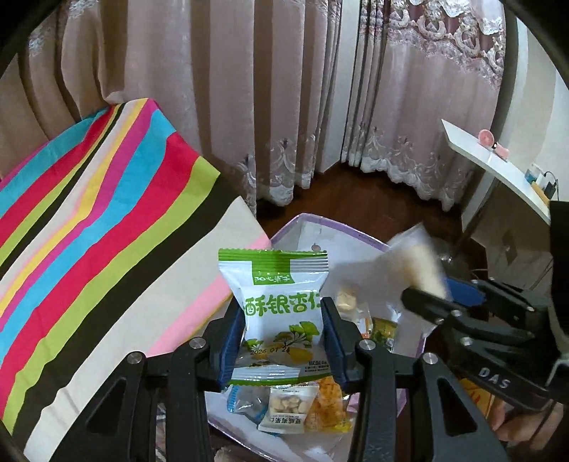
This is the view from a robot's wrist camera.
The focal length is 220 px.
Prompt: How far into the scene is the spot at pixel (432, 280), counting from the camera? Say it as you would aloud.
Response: One hundred twenty-five millimetres.

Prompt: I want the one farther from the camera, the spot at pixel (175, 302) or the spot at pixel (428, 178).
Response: The spot at pixel (428, 178).

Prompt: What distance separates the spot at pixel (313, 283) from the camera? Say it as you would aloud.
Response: One hundred sixteen millimetres.

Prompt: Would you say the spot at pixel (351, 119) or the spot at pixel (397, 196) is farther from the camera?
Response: The spot at pixel (397, 196).

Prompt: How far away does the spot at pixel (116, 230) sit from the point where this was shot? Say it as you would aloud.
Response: Two hundred seventy-five millimetres.

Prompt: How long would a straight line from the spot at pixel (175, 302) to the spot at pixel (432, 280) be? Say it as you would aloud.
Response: Two hundred thirty-eight millimetres.

